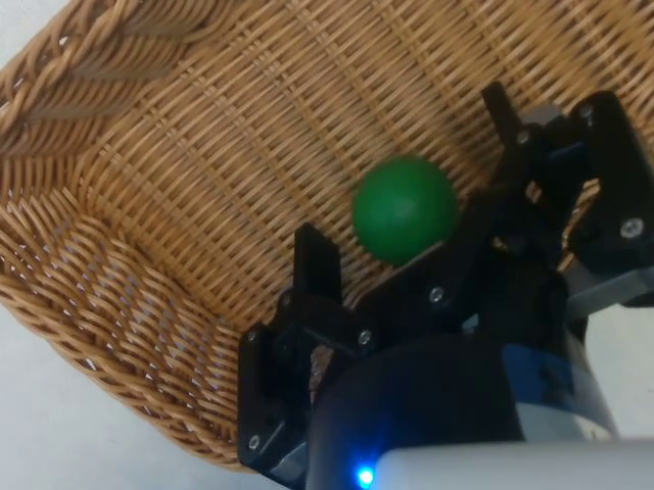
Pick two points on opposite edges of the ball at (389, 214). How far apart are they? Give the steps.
Actual size ≈ 4.4 cm
Edges: (357, 235), (448, 179)
Size in the image = √((448 - 357)² + (235 - 179)²) = 107 px
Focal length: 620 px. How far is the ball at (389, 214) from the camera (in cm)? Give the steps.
Depth = focal length × actual size / size in the image = 620 × 4.4 / 107 = 25.5 cm
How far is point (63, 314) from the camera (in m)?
0.255
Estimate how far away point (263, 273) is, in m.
0.300
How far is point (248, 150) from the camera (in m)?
0.270
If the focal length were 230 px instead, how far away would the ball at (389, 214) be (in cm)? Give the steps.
Depth = focal length × actual size / size in the image = 230 × 4.4 / 107 = 9.5 cm
